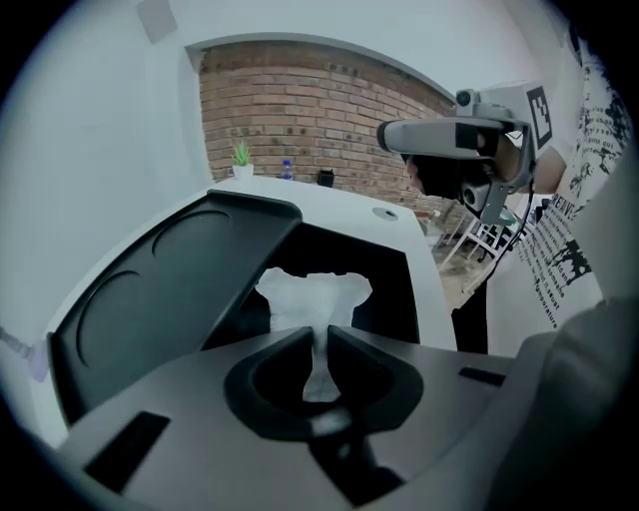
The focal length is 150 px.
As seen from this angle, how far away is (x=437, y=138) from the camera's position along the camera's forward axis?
85 mm

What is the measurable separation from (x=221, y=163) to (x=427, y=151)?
1.211 metres

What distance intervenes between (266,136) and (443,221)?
85.04 inches

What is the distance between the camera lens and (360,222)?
0.351 m

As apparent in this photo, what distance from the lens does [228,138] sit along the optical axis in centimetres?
75.6

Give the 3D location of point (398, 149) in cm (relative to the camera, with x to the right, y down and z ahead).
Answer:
(6.8, -8.9, 10.5)

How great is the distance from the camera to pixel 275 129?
31.48 inches

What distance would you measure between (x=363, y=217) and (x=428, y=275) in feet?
0.683

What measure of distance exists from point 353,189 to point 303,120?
2.223 ft

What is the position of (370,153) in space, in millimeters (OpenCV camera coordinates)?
(411, -796, 1035)

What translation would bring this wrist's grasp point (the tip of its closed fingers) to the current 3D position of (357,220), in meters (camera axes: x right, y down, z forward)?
(0.087, -0.134, 0.247)

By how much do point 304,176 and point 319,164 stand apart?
0.151m

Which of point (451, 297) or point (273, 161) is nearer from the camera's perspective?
point (273, 161)

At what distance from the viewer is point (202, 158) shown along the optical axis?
744 millimetres

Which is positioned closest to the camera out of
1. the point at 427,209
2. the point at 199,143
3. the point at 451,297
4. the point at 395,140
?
the point at 395,140

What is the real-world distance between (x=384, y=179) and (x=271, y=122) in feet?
3.360

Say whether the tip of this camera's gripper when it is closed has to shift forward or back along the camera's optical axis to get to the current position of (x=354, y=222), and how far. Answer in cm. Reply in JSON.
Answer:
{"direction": "forward", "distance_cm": 23.6}

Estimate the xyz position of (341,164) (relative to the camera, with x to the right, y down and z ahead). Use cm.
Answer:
(17.7, -69.4, 106.6)

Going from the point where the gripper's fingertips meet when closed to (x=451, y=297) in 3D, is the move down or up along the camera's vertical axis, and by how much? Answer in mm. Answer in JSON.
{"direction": "down", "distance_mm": 370}

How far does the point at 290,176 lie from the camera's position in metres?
0.960

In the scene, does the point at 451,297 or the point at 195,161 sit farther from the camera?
the point at 451,297

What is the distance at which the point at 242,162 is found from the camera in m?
0.453

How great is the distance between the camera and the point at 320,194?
455 mm

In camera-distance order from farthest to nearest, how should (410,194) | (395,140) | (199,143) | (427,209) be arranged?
(427,209) > (410,194) > (199,143) > (395,140)

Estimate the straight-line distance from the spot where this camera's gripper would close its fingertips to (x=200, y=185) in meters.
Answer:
1.141

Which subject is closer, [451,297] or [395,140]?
[395,140]

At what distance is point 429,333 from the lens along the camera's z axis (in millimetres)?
159
